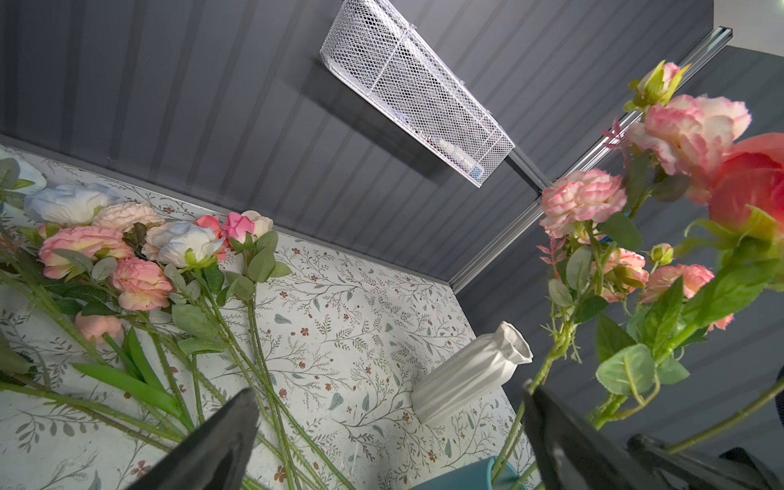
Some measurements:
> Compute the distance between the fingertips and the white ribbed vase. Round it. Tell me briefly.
Looks like 17 in.
